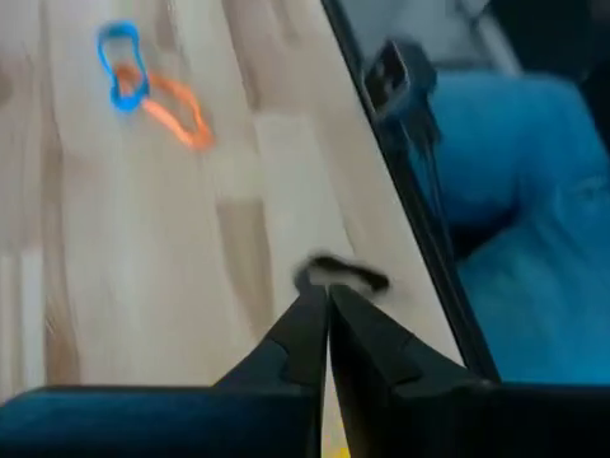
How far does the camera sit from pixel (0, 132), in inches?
9.0 in.
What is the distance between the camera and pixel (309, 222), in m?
About 0.266 m.
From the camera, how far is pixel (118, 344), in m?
Maybe 0.200 m.
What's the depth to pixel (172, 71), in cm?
Approximately 28.6 cm.
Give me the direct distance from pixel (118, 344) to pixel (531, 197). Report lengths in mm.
About 479 mm.
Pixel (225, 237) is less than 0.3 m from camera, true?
Yep.
